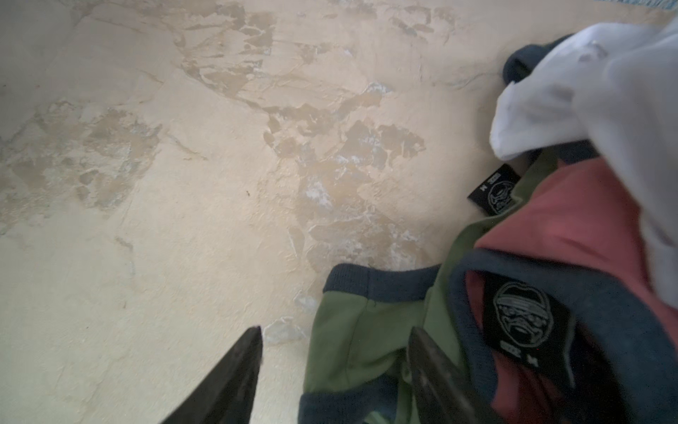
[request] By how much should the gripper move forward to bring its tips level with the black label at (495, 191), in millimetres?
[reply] 91 mm.
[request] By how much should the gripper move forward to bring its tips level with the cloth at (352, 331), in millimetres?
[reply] 23 mm.
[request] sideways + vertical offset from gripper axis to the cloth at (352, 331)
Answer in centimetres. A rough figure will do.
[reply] 1 cm to the right, then 2 cm down.
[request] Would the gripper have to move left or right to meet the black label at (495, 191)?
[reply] Right.
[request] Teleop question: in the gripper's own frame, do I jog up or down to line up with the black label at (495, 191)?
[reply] Up.
